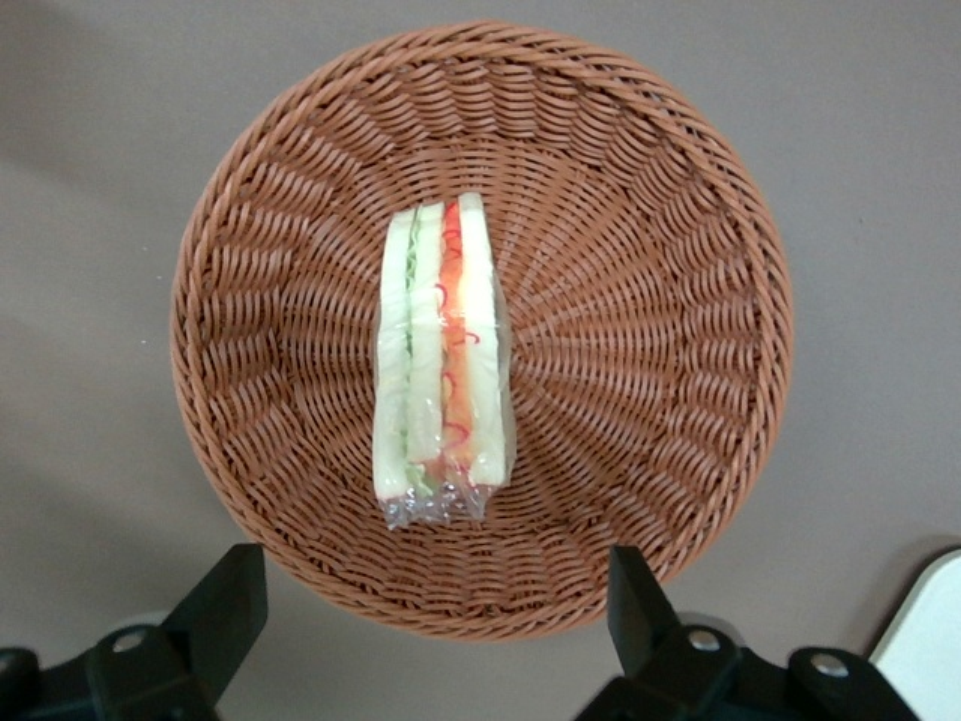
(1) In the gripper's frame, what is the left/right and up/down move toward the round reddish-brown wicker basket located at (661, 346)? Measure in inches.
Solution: 4.2 right, 1.5 up
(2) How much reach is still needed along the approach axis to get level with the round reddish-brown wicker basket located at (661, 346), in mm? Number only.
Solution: 153
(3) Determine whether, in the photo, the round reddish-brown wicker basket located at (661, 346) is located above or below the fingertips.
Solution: above
